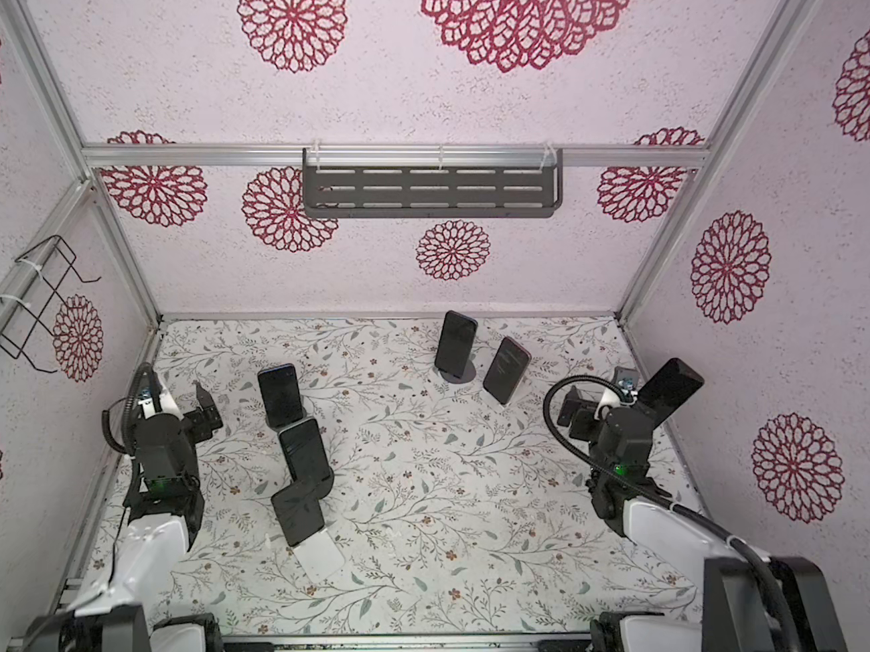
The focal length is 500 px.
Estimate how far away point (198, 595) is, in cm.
82.5
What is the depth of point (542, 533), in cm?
89.3
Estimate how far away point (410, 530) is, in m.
0.90
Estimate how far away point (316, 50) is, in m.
0.83
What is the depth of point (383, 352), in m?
1.17
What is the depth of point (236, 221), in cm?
107.5
